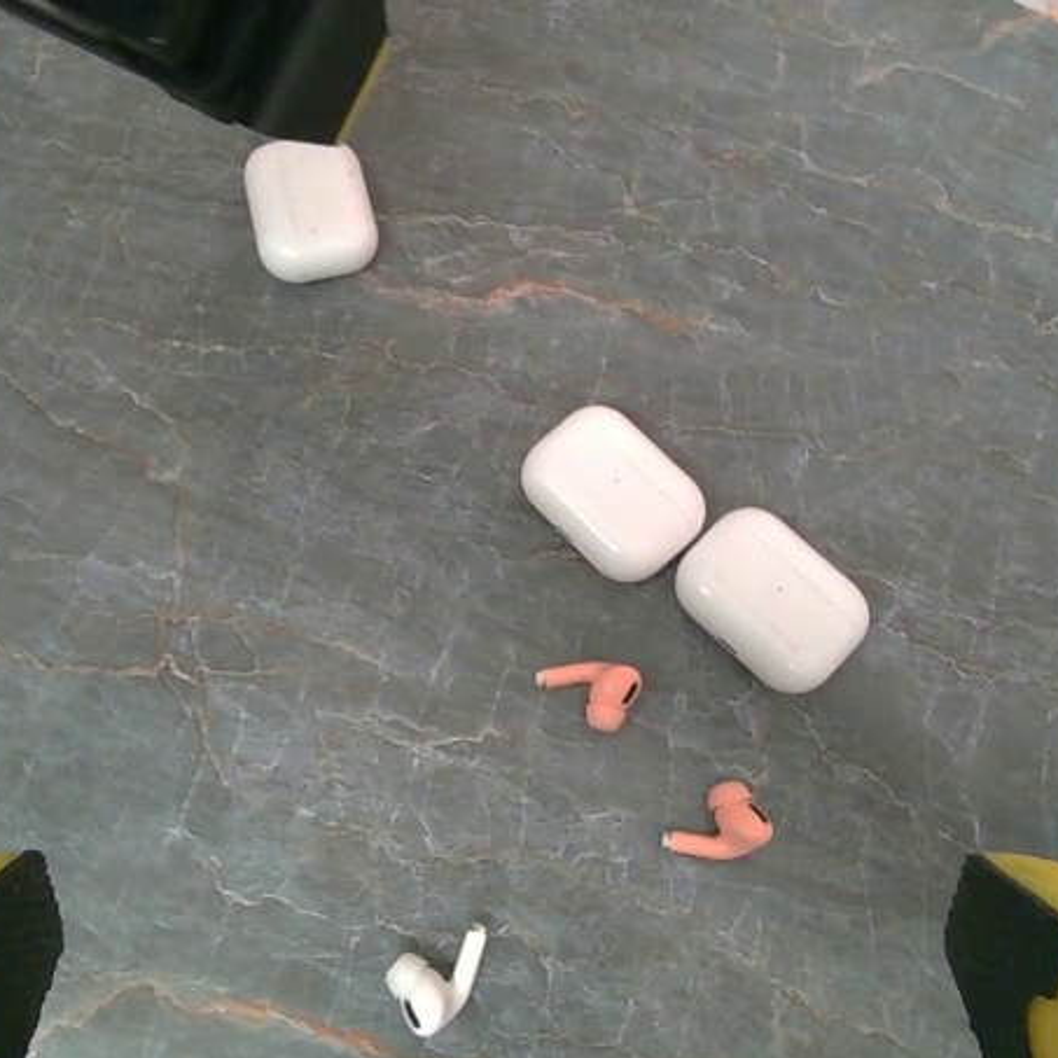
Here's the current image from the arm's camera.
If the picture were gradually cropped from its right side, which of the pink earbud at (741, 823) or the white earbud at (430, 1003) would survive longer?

The white earbud.

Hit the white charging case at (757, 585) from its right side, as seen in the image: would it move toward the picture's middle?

Yes.

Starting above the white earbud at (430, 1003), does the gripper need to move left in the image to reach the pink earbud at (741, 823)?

No.

